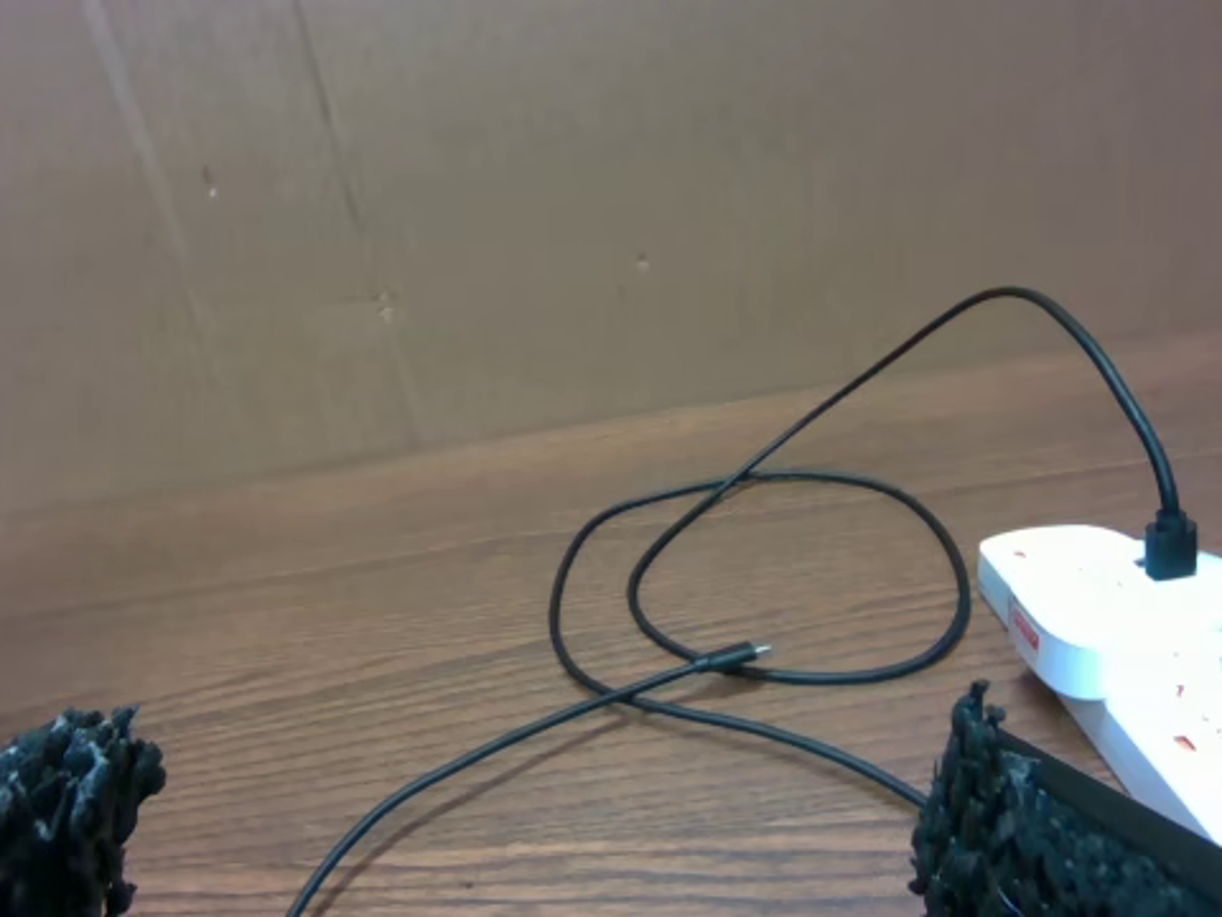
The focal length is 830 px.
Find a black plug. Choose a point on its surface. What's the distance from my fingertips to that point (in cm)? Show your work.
Where the fingertips would meet: pixel (537, 758), depth ≈ 9.5 cm
Black plug: pixel (1172, 531), depth ≈ 27.2 cm
Ahead = object depth - fingertip depth = 27.2 - 9.5 = 17.7 cm
Right of the fingertips ≈ 21.1 cm
Down from the fingertips ≈ -1.0 cm
Distance = sqrt(ahead^2 + right^2 + down^2) = sqrt(17.7^2 + 21.1^2 + (-1.0)^2) = 27.6 cm
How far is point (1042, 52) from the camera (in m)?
0.512
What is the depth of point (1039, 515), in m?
0.419
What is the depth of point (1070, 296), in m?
0.576
